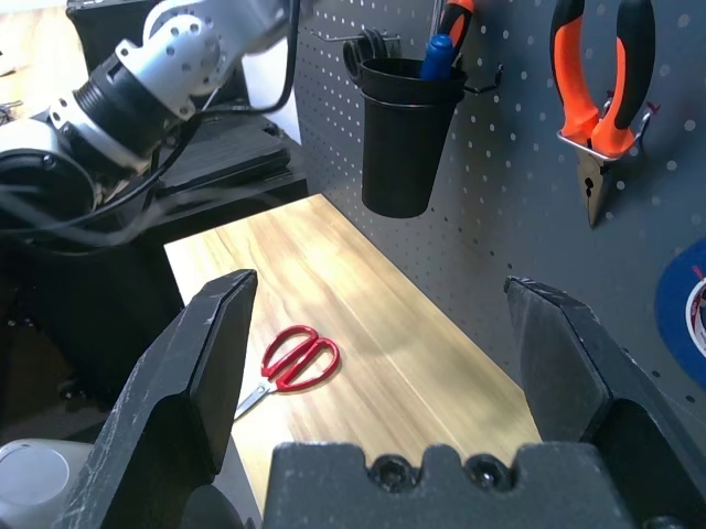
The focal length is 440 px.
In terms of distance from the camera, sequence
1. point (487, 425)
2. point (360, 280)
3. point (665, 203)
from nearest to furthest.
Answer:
1. point (665, 203)
2. point (487, 425)
3. point (360, 280)

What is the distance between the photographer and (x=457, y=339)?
1.723ft

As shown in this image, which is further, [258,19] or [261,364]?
[261,364]

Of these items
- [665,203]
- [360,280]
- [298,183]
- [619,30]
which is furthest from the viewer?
[298,183]

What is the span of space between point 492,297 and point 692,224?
0.707 ft

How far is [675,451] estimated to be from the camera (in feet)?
0.223

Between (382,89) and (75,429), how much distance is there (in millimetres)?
1227

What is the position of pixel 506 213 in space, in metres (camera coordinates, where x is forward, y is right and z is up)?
(0.393, 0.147, 0.048)

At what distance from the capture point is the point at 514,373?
0.468 metres

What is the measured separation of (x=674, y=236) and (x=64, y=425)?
1.364 metres

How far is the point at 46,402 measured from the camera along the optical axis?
1.216 m

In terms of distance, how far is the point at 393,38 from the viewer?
44.7 cm

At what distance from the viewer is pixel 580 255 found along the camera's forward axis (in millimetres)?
336

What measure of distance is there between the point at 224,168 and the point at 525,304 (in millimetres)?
1032

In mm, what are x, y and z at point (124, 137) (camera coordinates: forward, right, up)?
(293, -149, 87)

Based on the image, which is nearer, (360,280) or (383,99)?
(383,99)

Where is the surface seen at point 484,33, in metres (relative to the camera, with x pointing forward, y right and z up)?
(0.342, 0.111, 0.185)

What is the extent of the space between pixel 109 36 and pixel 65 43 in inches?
7.93

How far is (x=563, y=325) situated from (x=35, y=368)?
1.602m

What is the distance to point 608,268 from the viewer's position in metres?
0.317

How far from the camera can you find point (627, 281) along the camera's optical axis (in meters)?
0.307

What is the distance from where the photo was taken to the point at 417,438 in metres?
0.434

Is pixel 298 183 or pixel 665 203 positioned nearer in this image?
pixel 665 203
